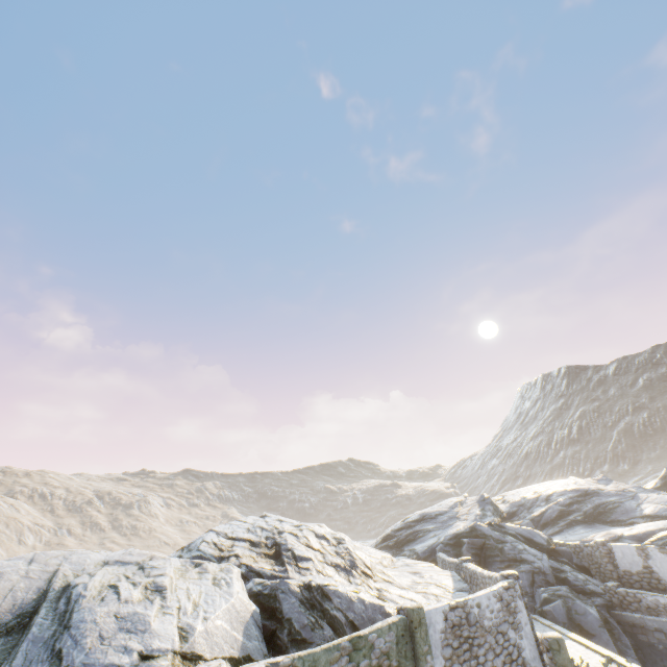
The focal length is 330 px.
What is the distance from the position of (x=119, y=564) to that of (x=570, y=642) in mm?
19633

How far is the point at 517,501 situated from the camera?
33.4 metres

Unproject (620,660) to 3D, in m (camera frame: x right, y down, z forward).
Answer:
(10.97, 12.48, 12.74)

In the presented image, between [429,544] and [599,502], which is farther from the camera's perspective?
[599,502]

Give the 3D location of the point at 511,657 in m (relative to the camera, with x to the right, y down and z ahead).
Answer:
(6.32, 11.51, 11.86)

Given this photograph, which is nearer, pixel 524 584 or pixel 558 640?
pixel 558 640

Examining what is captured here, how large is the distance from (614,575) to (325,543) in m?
16.8

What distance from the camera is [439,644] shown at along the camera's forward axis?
10.6 m

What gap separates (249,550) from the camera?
56.1 feet

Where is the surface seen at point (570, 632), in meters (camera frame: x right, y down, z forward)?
(11.28, 14.20, 15.86)

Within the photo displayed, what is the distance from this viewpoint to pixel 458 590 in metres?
17.6

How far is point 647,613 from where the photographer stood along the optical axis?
17.2 meters

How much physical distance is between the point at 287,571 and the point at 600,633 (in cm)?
1663

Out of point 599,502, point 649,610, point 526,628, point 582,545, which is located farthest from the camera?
point 599,502

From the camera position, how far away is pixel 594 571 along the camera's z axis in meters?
20.8

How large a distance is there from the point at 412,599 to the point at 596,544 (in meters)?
13.1

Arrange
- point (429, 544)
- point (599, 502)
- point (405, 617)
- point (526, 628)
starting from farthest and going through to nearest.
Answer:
point (599, 502), point (429, 544), point (526, 628), point (405, 617)

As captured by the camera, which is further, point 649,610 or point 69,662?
point 649,610

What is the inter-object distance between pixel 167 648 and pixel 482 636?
10223 millimetres

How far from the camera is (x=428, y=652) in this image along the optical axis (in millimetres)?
10148

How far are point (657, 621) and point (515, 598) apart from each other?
10327 millimetres

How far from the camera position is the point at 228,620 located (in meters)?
10.3

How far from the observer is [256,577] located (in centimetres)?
1491
